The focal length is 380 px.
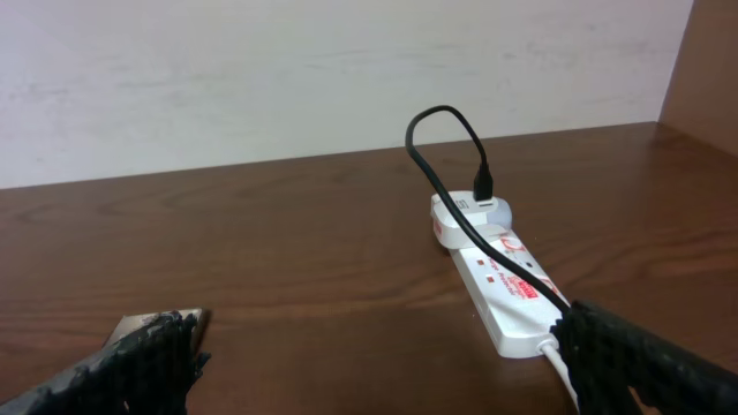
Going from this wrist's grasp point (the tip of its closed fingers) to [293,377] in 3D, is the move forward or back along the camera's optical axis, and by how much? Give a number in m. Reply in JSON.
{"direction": "forward", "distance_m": 0.177}

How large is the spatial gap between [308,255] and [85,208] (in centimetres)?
35.6

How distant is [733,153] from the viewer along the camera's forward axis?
1.693ft

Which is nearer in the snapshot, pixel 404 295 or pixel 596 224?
pixel 404 295

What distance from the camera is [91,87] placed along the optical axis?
1.730 feet

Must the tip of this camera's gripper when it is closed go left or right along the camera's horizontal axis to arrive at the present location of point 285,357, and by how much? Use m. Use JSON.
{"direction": "left", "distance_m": 0.061}

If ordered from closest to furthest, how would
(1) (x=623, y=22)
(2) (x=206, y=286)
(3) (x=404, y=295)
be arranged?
(3) (x=404, y=295)
(2) (x=206, y=286)
(1) (x=623, y=22)

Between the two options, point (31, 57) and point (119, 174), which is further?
point (119, 174)

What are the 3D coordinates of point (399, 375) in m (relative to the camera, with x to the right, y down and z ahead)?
(0.024, 0.121, 0.267)

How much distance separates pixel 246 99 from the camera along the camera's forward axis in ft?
1.821

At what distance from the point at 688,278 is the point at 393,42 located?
1.445ft

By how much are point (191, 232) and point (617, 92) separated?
67.4 cm

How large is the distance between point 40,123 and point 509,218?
65.7 cm

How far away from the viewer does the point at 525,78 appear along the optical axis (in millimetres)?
581

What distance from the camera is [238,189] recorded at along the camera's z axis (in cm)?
53.2

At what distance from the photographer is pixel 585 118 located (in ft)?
2.036

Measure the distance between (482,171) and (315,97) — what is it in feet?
1.050

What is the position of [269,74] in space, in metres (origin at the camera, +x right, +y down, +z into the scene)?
(-0.139, -0.191, 0.541)

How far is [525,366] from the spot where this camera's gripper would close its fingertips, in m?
0.219

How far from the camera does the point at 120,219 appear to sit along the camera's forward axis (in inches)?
19.01

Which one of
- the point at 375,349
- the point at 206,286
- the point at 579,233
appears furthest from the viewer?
the point at 579,233

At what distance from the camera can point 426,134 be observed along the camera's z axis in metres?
0.615

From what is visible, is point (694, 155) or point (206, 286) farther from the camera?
point (694, 155)

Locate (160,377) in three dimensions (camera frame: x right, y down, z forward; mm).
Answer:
(-46, 38, 83)

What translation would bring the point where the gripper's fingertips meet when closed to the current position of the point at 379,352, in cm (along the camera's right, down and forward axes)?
(1.1, 7.7, 19.0)

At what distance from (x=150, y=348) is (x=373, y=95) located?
53.4 cm

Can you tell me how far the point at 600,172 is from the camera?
498 mm
